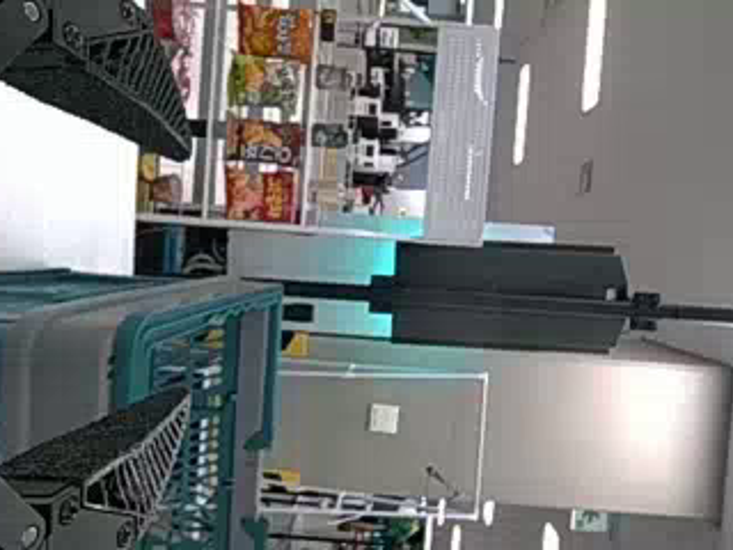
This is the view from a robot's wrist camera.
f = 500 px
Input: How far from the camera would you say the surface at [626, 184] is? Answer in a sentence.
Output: The depth at the surface at [626, 184] is 3.31 m.
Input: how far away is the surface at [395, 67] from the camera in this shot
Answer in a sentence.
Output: Relative to the camera, the surface at [395, 67] sits at a depth of 5.94 m.
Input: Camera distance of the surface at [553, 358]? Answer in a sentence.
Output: The surface at [553, 358] is at a depth of 2.19 m.
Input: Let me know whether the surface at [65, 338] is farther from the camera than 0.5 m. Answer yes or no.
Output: No.
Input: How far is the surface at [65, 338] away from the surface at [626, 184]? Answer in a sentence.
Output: Measured point to point, the surface at [65, 338] and the surface at [626, 184] are 3.68 m apart.
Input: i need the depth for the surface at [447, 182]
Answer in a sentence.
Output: Judging by eye, the surface at [447, 182] is 1.59 m from the camera.
